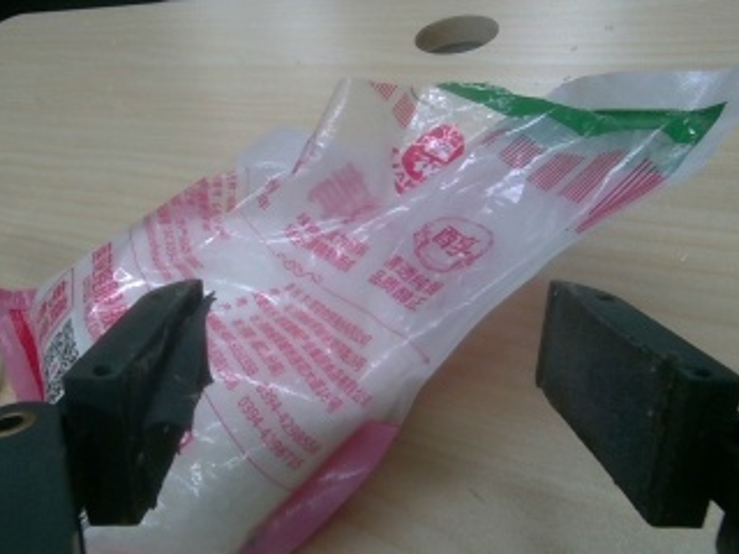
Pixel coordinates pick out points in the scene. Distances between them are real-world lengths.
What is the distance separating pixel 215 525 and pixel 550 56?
0.908 feet

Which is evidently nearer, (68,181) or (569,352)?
(569,352)

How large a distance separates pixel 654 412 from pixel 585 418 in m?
0.02

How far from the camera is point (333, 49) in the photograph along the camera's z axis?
1.074 feet

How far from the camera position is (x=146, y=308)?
0.265 ft

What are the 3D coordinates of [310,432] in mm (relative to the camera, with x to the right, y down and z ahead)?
(-13, 35, 110)

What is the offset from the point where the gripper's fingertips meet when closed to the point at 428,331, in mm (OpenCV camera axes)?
(14, 6, 5)

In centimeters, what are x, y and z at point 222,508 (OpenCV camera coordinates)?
(-3.2, 5.1, 10.7)

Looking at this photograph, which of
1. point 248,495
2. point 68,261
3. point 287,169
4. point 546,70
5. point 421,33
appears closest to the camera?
point 248,495

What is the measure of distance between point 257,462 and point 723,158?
21.1 centimetres

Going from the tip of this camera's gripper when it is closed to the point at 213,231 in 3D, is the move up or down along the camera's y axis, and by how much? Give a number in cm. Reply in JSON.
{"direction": "up", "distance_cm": 2.1}

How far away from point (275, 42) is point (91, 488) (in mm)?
347

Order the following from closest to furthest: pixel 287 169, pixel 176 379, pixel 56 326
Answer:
pixel 176 379
pixel 56 326
pixel 287 169

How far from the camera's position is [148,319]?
3.02 inches

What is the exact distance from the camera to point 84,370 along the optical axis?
0.06 m

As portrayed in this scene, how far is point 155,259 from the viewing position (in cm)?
14.8

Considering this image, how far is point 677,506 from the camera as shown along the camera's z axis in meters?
0.07

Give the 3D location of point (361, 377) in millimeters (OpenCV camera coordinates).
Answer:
(-2, 23, 113)

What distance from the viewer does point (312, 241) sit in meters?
0.15

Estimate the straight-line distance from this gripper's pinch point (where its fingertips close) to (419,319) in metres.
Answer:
0.01

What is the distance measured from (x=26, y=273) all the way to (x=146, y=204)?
66 mm

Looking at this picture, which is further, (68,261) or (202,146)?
(202,146)

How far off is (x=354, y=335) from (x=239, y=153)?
180 mm

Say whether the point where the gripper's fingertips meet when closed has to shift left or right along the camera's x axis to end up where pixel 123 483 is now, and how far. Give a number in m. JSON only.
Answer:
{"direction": "left", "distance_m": 0.032}

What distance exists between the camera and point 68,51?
41.1 centimetres

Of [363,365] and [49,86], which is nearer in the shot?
[363,365]

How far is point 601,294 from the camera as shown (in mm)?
92
